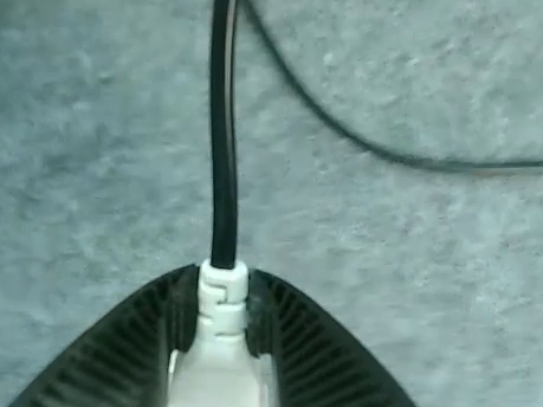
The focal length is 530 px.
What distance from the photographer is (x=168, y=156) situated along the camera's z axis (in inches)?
7.39

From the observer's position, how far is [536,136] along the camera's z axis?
0.175m

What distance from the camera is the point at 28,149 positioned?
0.192m

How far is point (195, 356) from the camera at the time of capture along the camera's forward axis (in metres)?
0.113

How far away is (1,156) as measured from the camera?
194 mm

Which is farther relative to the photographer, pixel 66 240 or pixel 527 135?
pixel 66 240

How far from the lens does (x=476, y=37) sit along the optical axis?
0.555 ft

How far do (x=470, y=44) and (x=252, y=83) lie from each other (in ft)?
0.233

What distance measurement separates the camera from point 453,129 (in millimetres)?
177

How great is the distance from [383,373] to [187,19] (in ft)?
0.430

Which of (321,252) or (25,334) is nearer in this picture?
(321,252)

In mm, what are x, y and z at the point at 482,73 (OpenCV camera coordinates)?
(68, -42, 172)

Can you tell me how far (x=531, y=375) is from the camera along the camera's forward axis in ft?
0.646

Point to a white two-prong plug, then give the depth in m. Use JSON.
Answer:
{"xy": [213, 385], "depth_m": 0.114}

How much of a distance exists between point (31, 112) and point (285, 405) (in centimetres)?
14.8

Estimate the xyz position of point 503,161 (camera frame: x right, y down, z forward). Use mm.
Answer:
(76, -14, 178)

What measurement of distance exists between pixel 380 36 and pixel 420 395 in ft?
0.428

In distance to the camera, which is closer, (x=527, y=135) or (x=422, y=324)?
(x=527, y=135)
